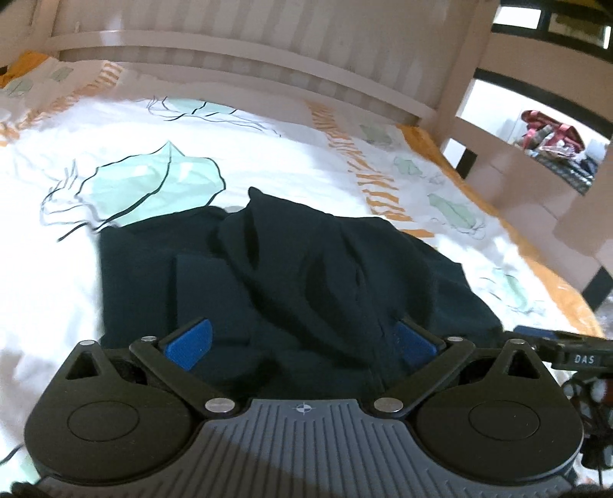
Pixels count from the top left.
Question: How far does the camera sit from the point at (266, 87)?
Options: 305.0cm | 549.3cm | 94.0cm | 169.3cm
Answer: 94.0cm

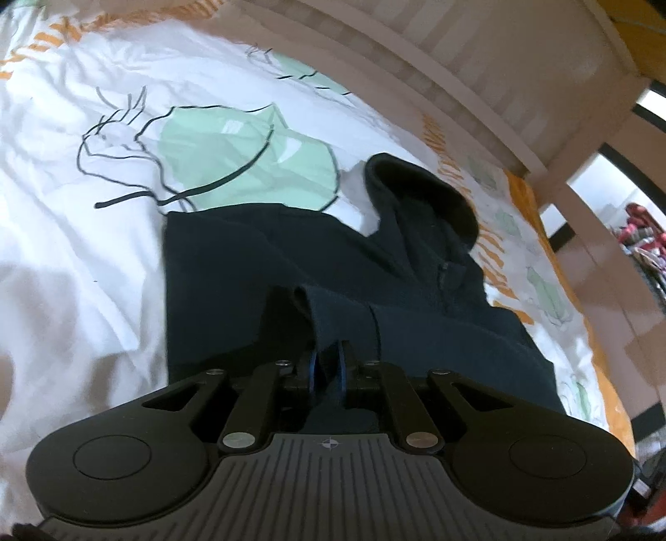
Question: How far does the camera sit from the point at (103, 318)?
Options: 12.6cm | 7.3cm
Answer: 12.6cm

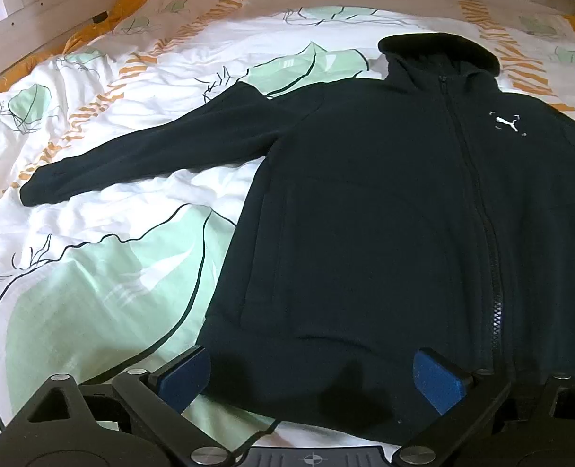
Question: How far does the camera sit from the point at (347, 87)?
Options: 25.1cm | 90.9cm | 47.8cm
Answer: 47.8cm

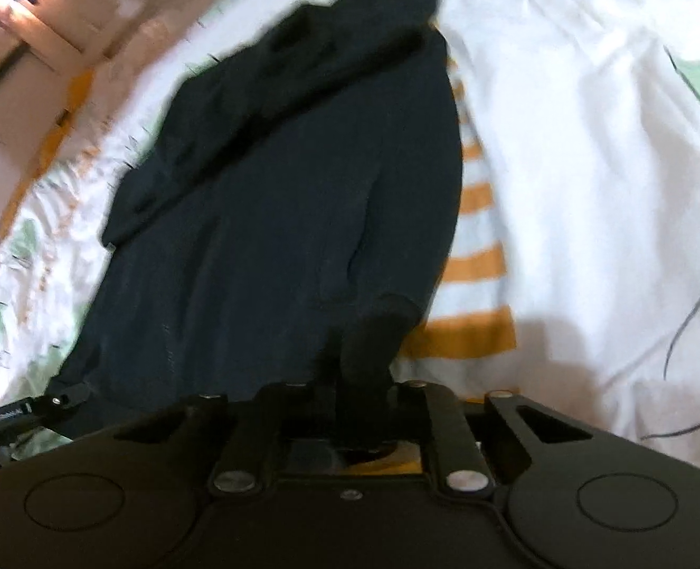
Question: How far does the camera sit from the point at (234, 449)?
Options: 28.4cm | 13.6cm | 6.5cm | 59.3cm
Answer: 6.5cm

